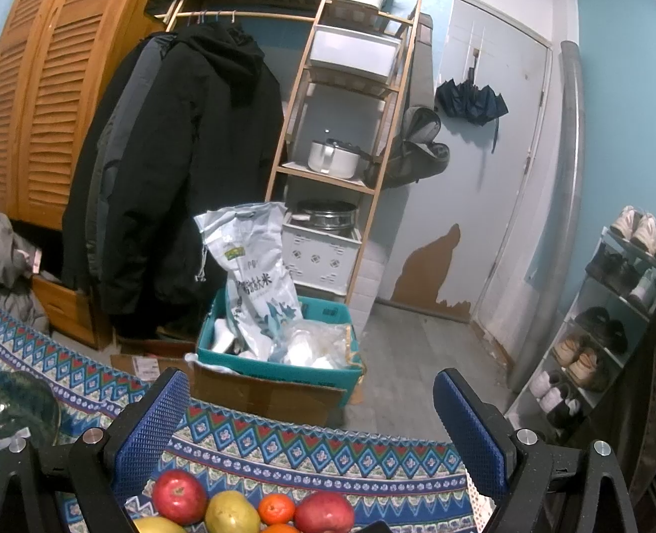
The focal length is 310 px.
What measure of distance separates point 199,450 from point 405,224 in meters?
1.521

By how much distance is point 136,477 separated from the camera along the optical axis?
0.185 feet

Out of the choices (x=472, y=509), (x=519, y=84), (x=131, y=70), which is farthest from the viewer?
(x=519, y=84)

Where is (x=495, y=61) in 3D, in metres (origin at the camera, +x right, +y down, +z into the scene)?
(0.965, -1.183, 1.275)

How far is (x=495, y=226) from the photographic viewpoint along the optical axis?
163.9cm

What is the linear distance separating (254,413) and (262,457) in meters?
0.290

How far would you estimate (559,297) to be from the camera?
1157 mm

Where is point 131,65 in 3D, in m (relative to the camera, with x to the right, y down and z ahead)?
(-0.486, -0.527, 0.541)

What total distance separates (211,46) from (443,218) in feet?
4.692

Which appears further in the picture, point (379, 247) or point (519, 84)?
point (519, 84)

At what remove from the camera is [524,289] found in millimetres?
1492

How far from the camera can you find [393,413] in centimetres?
100.3

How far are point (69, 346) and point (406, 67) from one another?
1425 mm

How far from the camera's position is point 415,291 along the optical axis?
179.9 centimetres

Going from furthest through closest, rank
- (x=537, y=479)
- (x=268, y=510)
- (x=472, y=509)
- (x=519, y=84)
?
(x=519, y=84)
(x=472, y=509)
(x=268, y=510)
(x=537, y=479)

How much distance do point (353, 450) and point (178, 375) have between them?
39.8 centimetres

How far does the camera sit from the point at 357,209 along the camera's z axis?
39.20 inches

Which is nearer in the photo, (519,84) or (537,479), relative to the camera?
(537,479)

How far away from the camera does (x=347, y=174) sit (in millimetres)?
861

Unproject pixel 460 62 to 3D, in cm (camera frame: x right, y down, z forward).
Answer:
(72.9, -112.2, 129.8)

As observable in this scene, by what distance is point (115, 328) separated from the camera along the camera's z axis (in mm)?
835

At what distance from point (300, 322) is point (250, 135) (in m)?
0.524

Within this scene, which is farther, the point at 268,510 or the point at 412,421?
the point at 412,421
